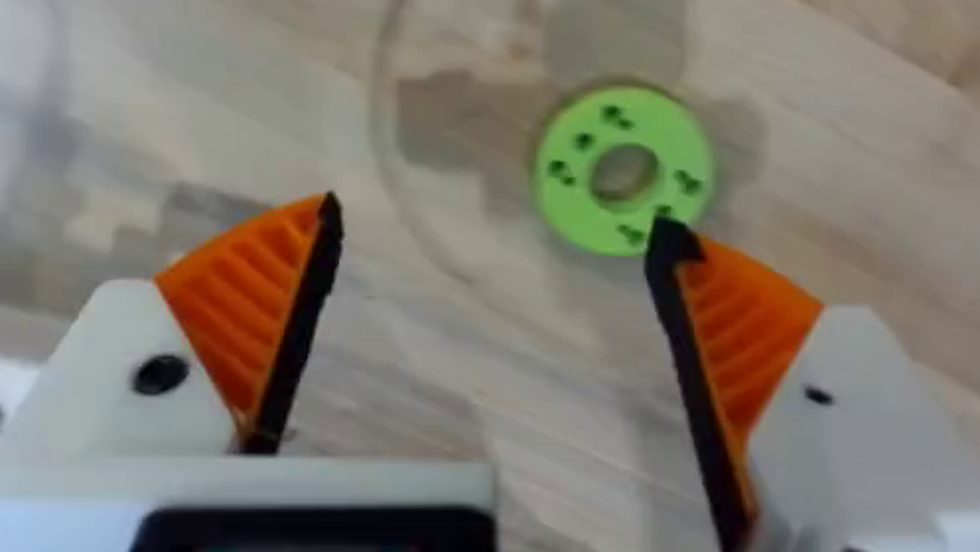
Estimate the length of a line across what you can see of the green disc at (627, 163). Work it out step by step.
Actual span: about 8.8 cm
Edges: (545, 214), (696, 122)
Span in the image = sqrt((696 - 545)^2 + (214 - 122)^2) = 177 px
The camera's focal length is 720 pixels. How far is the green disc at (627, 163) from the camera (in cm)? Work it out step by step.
Depth = focal length * actual span / span in the image = 720 * 8.8 / 177 = 35.8 cm
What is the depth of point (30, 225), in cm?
41.5
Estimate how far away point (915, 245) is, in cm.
38.6
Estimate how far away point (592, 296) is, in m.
0.41
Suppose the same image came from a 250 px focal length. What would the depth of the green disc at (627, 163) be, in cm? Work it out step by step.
Depth = focal length * actual span / span in the image = 250 * 8.8 / 177 = 12.4 cm
